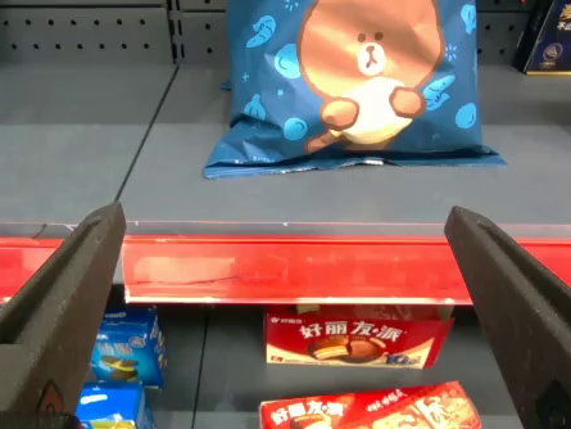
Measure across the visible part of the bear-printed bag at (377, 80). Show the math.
True size ≈ 15.8 cm
Endpoints: (232, 88), (477, 76)
Apparent size = sqrt((477 - 232)^2 + (88 - 76)^2) = 245 px
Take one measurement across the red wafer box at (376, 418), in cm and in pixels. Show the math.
True size ≈ 24.6 cm
Endpoints: (261, 418), (477, 418)
Apparent size = 477 - 261 = 216 px
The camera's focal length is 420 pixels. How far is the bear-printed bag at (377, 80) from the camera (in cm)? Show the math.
Distance from the camera = focal length * true size / apparent size = 420 * 15.8 / 245 = 27.1 cm
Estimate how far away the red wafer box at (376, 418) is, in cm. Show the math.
Distance from the camera = focal length * true size / apparent size = 420 * 24.6 / 216 = 47.8 cm
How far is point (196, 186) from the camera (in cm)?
27.8
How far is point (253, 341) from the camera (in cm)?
66.1
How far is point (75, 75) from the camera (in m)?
0.439
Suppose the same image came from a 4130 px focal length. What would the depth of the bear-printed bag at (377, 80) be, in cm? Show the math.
Distance from the camera = focal length * true size / apparent size = 4130 * 15.8 / 245 = 266.3 cm
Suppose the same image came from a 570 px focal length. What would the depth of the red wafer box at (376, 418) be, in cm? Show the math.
Distance from the camera = focal length * true size / apparent size = 570 * 24.6 / 216 = 64.9 cm
